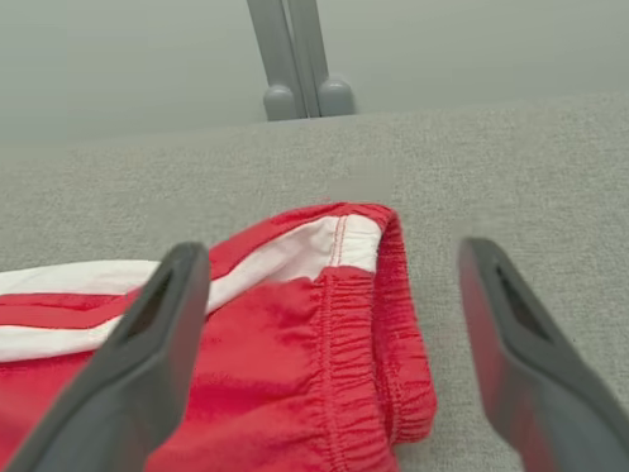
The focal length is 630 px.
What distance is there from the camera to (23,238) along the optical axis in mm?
380

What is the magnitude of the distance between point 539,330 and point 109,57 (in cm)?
73.8

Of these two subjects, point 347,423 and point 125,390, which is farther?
point 347,423

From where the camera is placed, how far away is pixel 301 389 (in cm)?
21.4

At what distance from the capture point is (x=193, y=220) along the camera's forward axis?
36.4cm

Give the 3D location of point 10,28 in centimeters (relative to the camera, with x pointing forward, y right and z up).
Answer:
(72.2, -36.1, 24.7)

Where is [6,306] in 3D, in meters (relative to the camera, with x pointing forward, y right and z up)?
(0.312, -0.155, -0.036)

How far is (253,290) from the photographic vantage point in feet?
0.85

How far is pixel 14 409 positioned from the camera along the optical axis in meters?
0.25

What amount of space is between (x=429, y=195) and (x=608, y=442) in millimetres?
285

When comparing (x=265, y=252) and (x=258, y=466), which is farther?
(x=265, y=252)

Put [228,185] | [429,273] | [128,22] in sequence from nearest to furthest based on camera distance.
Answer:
[429,273] < [228,185] < [128,22]

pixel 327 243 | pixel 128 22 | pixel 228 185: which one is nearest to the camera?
pixel 327 243

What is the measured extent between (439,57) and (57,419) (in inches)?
26.60

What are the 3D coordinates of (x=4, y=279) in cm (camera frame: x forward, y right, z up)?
(33.3, -16.7, -2.3)

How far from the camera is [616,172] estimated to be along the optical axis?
343 mm

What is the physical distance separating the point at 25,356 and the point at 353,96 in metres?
0.54

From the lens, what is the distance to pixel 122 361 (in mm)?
82

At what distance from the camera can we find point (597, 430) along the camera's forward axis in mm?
73

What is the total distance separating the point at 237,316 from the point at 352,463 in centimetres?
8.3

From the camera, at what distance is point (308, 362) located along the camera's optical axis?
219 millimetres

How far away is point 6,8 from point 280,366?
0.67m
